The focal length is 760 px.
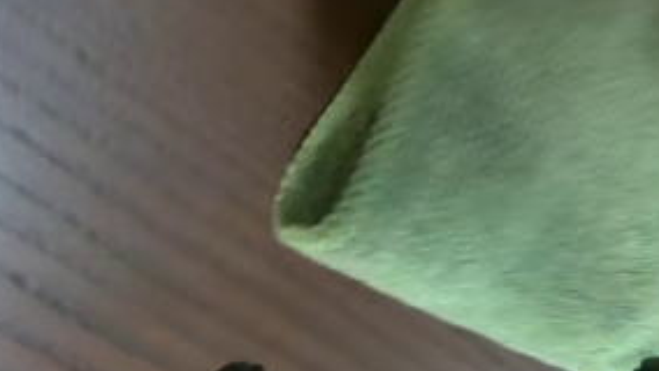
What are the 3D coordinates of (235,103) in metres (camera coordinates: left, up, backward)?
(0.016, 0.014, -0.131)

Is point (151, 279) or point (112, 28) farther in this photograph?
point (151, 279)

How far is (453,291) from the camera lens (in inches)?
5.75

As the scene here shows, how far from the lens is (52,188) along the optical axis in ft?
0.44

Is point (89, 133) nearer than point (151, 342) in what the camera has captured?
Yes

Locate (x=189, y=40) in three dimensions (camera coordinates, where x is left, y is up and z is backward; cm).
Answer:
(2.2, 2.4, -12.4)

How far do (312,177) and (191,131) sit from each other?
0.073 feet

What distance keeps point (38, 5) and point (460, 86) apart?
0.07m

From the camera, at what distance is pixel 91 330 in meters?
0.15

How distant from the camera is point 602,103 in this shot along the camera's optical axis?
0.452 ft

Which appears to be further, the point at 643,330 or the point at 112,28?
the point at 643,330

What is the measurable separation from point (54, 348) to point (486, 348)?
89mm

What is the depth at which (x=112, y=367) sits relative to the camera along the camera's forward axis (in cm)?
15.6

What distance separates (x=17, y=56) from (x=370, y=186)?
2.36 inches

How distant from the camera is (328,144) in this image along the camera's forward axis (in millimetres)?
135

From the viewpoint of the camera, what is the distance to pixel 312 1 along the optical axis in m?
0.12

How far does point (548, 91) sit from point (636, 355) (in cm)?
6.7

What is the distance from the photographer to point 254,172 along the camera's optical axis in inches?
5.47

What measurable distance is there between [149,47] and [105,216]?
0.03m

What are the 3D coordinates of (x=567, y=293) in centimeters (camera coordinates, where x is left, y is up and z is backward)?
(-4.9, -2.2, -15.2)

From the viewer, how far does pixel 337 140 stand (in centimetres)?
13.4
